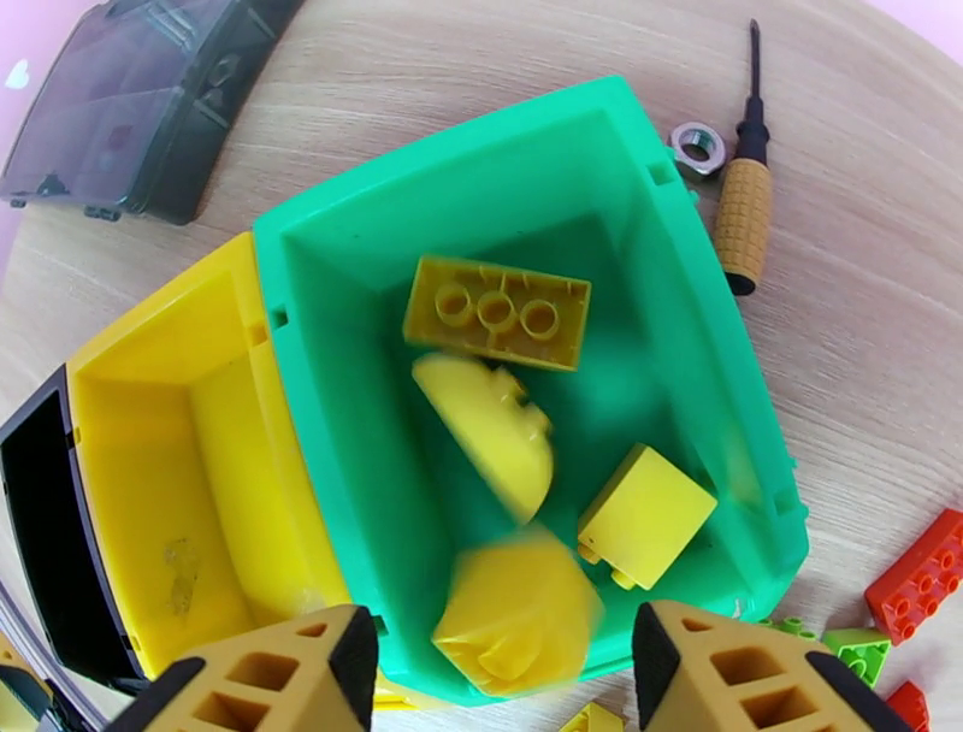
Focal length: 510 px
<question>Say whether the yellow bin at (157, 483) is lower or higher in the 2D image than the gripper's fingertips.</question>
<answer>higher</answer>
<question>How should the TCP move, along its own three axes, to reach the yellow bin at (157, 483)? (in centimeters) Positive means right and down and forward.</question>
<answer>[-15.6, 4.3, 8.7]</answer>
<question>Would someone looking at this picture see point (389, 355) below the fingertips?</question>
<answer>no</answer>
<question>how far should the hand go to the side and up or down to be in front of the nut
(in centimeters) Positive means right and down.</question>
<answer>[8.4, -8.8]</answer>
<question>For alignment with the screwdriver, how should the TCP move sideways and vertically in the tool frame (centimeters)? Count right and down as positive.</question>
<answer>[9.3, -6.6]</answer>
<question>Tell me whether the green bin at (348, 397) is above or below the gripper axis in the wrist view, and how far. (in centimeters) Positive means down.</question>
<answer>-1.2</answer>
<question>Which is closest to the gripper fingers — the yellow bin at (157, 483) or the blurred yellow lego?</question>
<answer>blurred yellow lego</answer>
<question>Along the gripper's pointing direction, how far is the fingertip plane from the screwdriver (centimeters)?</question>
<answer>12.5</answer>
